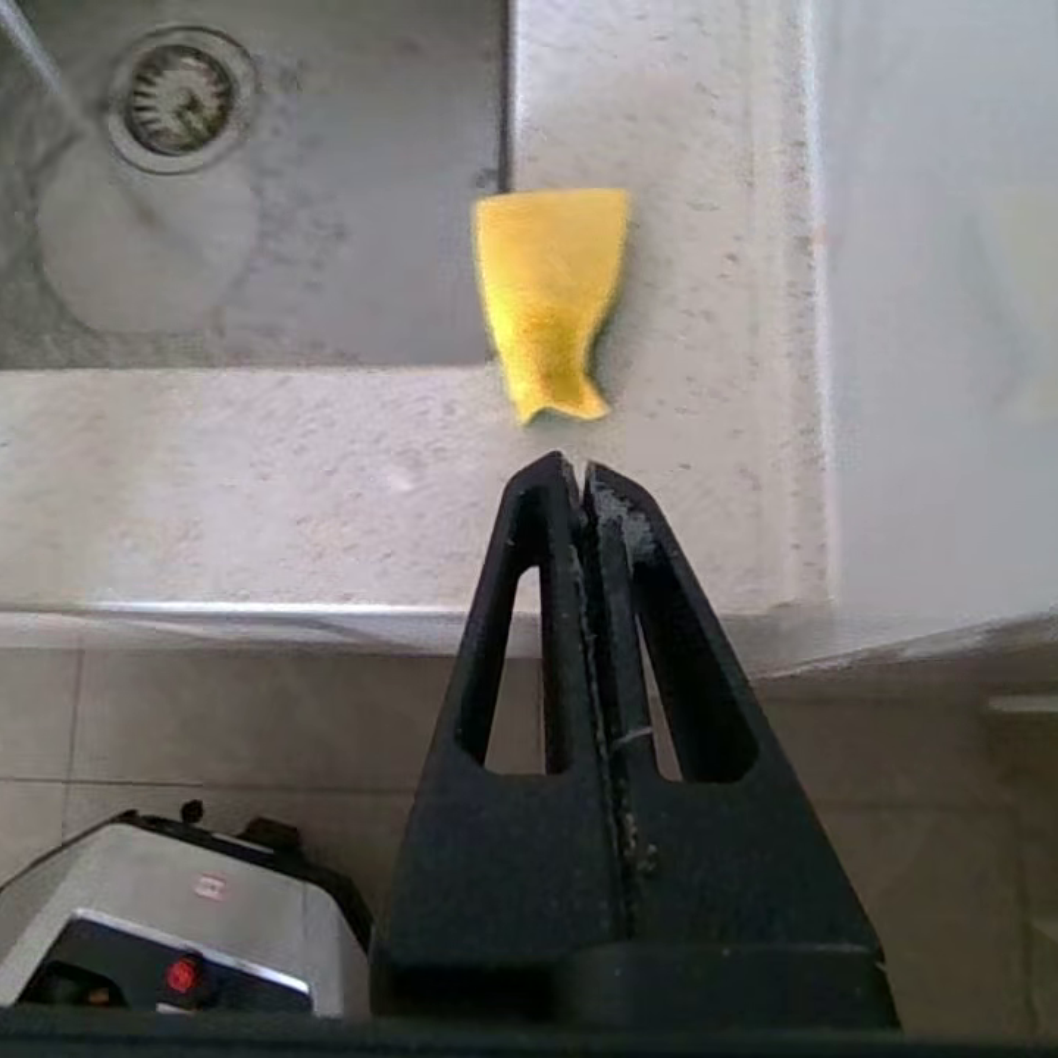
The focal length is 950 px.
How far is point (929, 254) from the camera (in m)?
0.258
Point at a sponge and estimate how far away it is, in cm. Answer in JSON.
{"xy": [548, 294], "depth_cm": 37.7}
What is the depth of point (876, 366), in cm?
29.8
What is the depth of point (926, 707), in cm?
130.9
